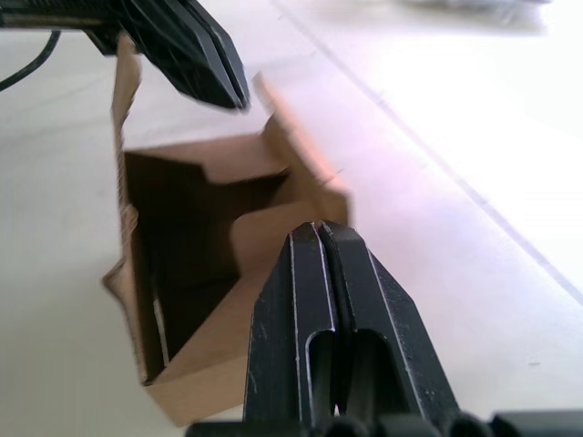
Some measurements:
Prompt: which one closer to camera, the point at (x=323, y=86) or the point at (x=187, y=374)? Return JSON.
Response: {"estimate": "point at (x=187, y=374)"}

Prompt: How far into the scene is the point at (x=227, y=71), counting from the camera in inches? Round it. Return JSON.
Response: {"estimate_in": 6}

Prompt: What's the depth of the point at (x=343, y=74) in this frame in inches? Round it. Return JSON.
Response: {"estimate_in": 13}

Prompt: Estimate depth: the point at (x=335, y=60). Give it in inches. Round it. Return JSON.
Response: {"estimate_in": 13}

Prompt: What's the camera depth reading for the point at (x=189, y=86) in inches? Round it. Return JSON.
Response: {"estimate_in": 6}

